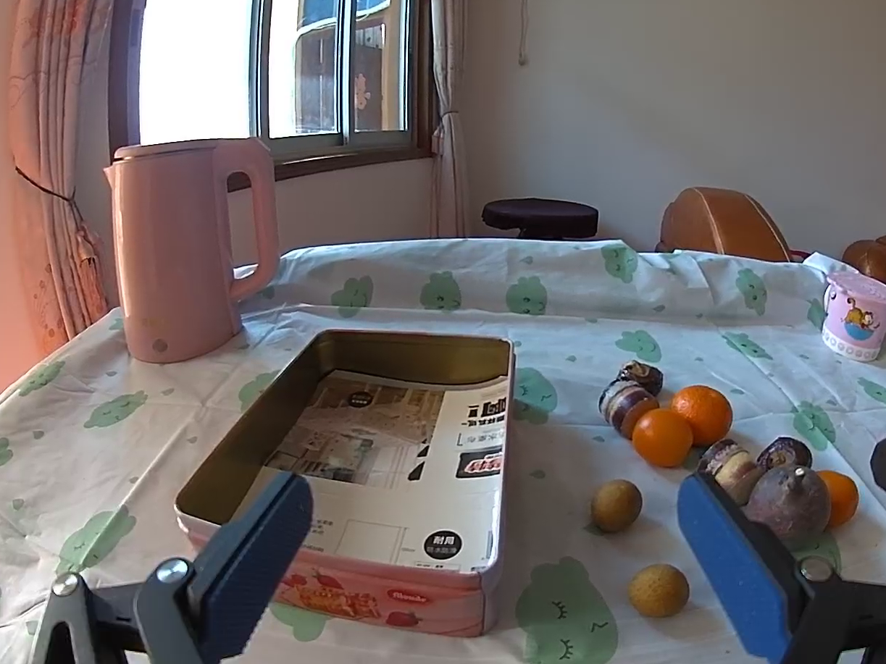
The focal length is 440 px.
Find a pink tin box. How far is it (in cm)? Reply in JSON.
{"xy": [395, 424], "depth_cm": 29.6}
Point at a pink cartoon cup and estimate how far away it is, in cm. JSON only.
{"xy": [858, 303], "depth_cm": 37.5}
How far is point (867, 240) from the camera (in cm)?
197.9
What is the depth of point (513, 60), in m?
2.22
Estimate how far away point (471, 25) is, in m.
2.17
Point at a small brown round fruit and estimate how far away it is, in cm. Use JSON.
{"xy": [616, 503], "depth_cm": 21.0}
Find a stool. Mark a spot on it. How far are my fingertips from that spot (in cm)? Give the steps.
Where the fingertips would meet: at (492, 465), depth ≈ 13.1 cm
Stool: at (540, 219), depth ≈ 206.7 cm
Forward = object depth - fingertip depth = 206.7 - 13.1 = 193.6 cm
Right of the fingertips ≈ 22.6 cm
Down from the fingertips ≈ -66.8 cm
Straight-line distance = √(forward² + right² + down²) = √(193.6² + 22.6² + (-66.8)²) = 206.0 cm
